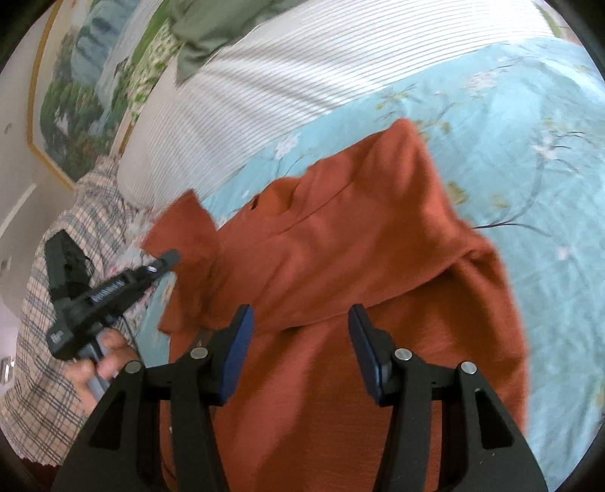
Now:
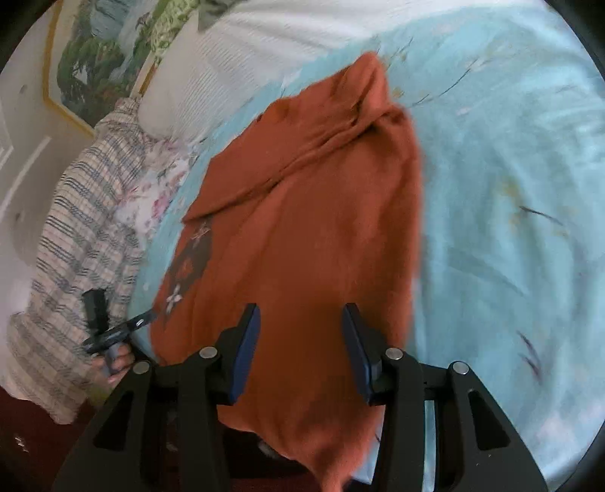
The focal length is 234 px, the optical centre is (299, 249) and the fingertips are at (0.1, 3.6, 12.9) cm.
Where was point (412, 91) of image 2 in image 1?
[480, 194]
